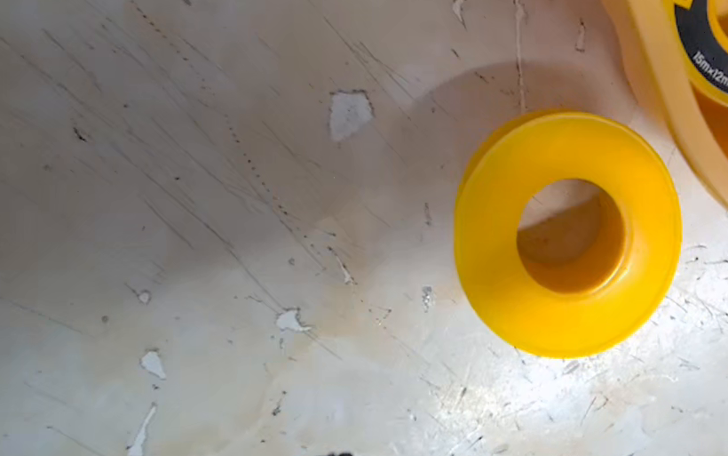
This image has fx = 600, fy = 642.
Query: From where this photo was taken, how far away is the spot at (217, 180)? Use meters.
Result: 0.173 m
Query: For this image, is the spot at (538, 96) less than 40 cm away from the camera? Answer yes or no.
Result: yes
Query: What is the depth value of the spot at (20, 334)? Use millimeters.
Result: 188 mm
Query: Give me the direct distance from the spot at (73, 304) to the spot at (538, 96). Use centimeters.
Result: 13.0 cm
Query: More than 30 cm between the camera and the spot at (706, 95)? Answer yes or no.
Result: no
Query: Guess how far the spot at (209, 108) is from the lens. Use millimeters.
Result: 169 mm
